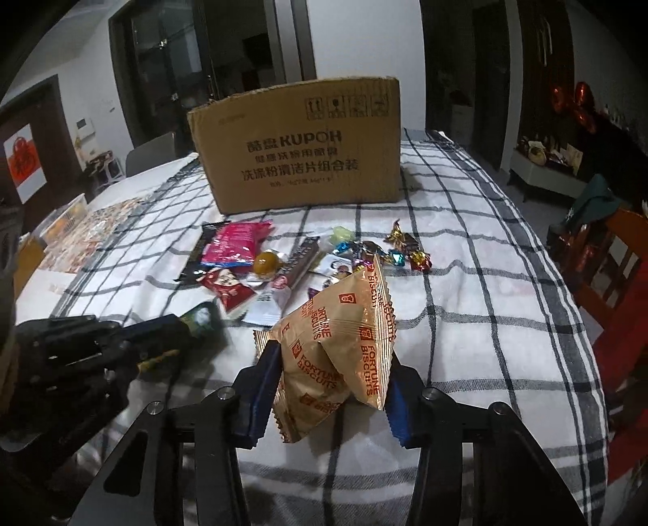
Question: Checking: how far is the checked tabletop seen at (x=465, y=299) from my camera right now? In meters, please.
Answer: 0.178

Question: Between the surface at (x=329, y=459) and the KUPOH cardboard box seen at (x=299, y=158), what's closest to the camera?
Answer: surface at (x=329, y=459)

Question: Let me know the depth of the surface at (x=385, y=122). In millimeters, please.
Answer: 213

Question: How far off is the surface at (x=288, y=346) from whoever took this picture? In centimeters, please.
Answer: 10.7

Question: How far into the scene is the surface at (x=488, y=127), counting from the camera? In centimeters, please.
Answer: 212.1

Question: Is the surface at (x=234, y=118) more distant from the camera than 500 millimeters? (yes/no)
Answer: No

